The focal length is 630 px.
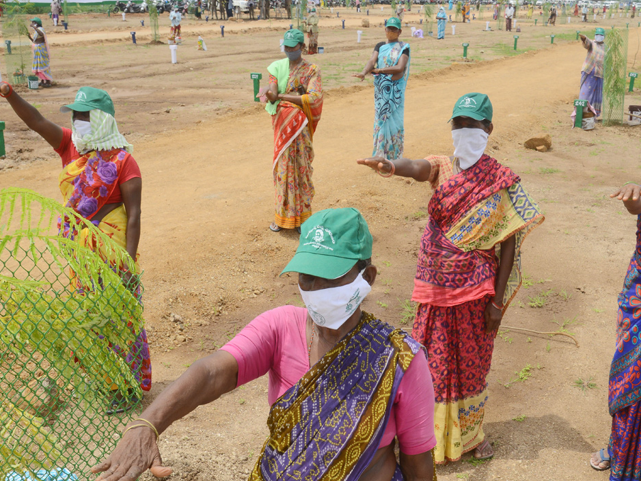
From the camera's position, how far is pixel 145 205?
328 inches

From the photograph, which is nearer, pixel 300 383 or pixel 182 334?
pixel 300 383

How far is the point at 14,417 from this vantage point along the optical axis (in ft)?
7.71

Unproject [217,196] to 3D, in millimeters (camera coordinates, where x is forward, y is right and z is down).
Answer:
(8638, -1400, -599)

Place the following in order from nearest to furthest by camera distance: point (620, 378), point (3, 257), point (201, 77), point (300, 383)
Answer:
point (300, 383) < point (620, 378) < point (3, 257) < point (201, 77)

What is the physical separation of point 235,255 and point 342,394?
16.6ft

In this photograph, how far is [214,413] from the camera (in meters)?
4.25

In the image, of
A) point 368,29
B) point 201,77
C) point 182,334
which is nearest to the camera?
point 182,334

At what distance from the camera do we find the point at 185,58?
912 inches

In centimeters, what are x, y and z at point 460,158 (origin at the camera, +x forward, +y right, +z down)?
(342, 77, -45)

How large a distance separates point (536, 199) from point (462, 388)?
5.85 meters

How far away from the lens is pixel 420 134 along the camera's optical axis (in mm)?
12140

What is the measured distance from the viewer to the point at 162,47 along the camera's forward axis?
26622 millimetres

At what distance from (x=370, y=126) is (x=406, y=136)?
97 centimetres

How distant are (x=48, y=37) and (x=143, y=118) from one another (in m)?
19.5

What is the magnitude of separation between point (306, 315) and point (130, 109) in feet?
43.5

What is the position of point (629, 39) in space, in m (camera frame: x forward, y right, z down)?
(35.16, 17.50, -11.39)

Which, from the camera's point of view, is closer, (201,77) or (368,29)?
(201,77)

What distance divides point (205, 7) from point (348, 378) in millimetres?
47983

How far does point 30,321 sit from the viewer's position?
203 centimetres

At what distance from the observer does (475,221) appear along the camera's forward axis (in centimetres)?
334

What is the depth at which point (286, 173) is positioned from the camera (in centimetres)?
708
